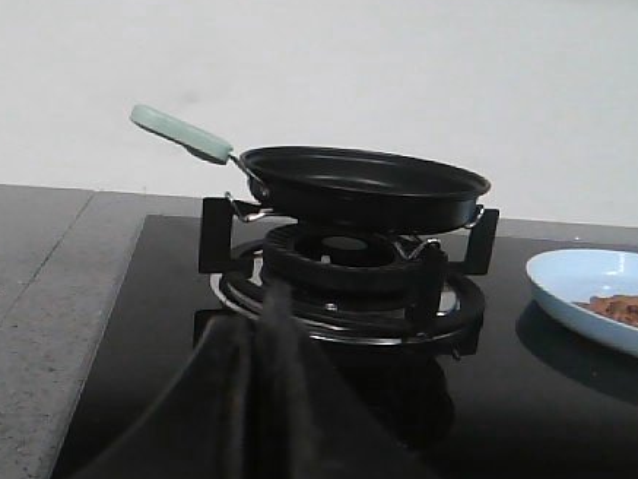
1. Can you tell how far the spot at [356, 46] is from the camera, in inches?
28.5 in
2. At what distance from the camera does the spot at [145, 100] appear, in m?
0.716 m
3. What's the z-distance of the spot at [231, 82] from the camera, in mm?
721 mm
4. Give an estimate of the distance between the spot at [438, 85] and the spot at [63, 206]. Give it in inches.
15.6 in
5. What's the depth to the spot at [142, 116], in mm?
397 mm
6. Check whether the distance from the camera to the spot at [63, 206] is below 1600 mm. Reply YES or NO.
YES
